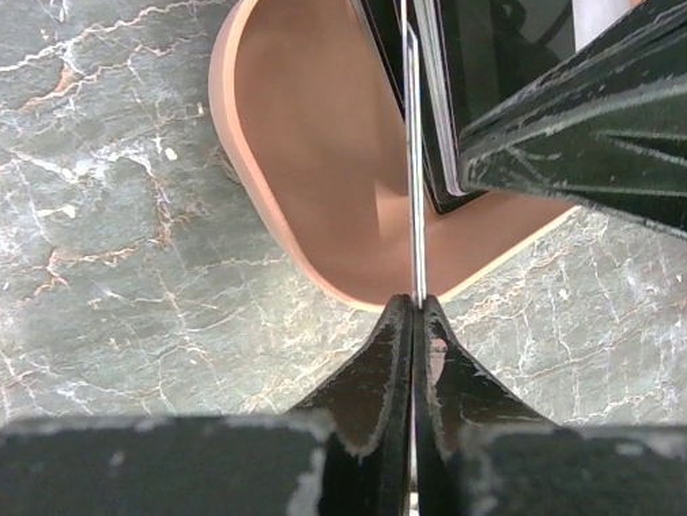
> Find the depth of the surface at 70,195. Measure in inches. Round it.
7
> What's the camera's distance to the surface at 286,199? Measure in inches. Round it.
7
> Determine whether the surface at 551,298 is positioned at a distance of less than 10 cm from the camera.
no
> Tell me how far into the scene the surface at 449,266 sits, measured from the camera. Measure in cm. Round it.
18
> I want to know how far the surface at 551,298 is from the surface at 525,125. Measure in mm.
128
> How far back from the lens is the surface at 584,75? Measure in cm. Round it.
13
